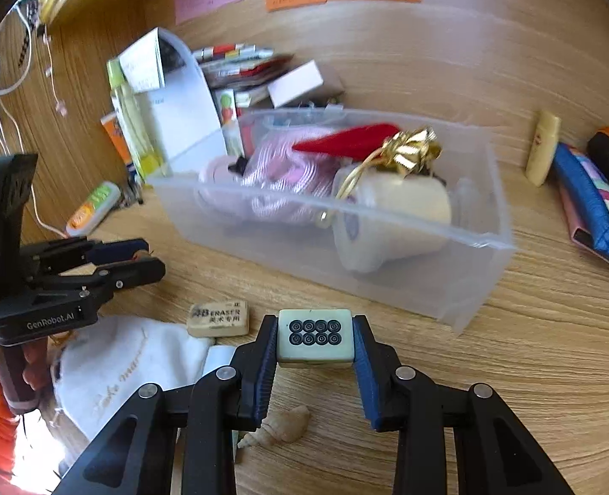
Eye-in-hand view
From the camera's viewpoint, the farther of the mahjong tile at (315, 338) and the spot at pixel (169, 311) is the spot at pixel (169, 311).
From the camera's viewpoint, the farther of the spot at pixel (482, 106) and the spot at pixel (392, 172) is the spot at pixel (482, 106).
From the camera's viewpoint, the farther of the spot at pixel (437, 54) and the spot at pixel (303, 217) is the spot at pixel (437, 54).
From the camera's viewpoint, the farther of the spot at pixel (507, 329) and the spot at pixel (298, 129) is the spot at pixel (298, 129).
